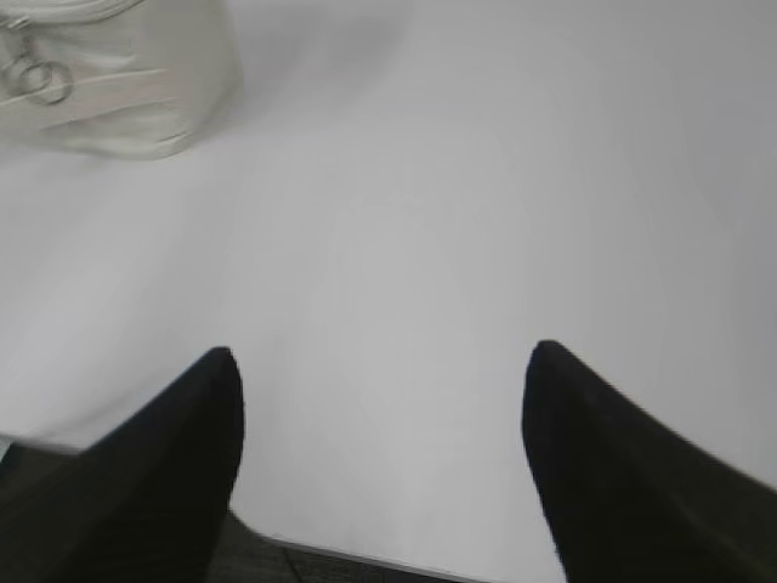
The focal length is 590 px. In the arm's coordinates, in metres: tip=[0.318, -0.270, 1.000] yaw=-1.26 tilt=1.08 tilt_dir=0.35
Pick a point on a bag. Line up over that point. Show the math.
Bag: pixel (90, 100)
Going straight down, the gripper lands at: (414, 580)
Error right in the picture ~ -0.203 m
Error up in the picture ~ 0.287 m
Picture right, in the arm's axes = (cos(yaw), sin(yaw)) = (cos(-1.26), sin(-1.26)) = (0.306, -0.952)
Picture up, in the arm's axes = (-sin(yaw), cos(yaw)) = (0.952, 0.306)
Move = error right * picture right + error up * picture up = -0.203 * (0.306, -0.952) + 0.287 * (0.952, 0.306) = (0.211, 0.281) m
Goal = tip + move = (0.318, -0.270) + (0.211, 0.281) = (0.529, 0.011) m
Distance to move = sqrt(0.211**2 + 0.281**2) = 0.351 m
Lined up already (within 0.02 m)? 0.351 >= 0.02, so no
